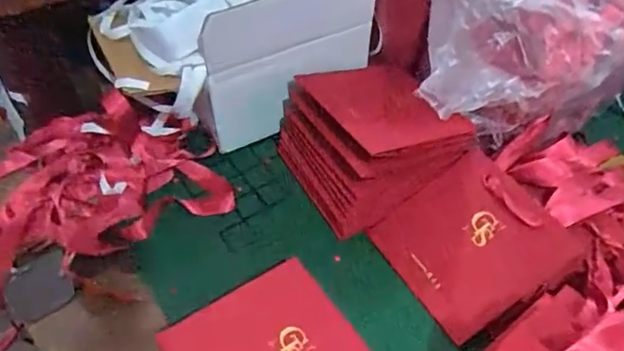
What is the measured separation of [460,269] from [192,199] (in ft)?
0.905

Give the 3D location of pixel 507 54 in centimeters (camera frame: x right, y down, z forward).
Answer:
(16.0, -9.9, 44.3)

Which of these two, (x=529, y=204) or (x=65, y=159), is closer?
(x=529, y=204)

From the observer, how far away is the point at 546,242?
476 millimetres

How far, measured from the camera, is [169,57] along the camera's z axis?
504 mm

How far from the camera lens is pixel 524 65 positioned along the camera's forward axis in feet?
1.446

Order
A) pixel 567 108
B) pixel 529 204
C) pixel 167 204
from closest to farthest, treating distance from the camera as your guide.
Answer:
pixel 529 204, pixel 167 204, pixel 567 108

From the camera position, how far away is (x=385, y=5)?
0.595m

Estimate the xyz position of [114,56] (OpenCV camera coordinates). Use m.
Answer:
(-0.199, -0.119, 0.548)

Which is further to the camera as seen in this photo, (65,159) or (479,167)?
(65,159)

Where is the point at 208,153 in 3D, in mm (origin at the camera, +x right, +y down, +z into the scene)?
(-113, -24, 591)

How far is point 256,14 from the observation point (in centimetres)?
50.4

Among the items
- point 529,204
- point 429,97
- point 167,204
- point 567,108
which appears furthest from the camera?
point 567,108

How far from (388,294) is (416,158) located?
0.130m

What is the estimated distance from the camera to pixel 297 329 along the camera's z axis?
0.443 m

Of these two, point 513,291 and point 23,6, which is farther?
point 23,6

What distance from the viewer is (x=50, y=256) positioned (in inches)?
20.48

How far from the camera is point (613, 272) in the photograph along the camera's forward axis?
460 mm

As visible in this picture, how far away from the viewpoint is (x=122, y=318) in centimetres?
47.9

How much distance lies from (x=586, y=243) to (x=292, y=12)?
1.114 ft

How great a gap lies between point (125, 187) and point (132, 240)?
2.70 inches

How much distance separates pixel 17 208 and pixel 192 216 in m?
0.173

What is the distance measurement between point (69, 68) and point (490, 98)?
0.545 m
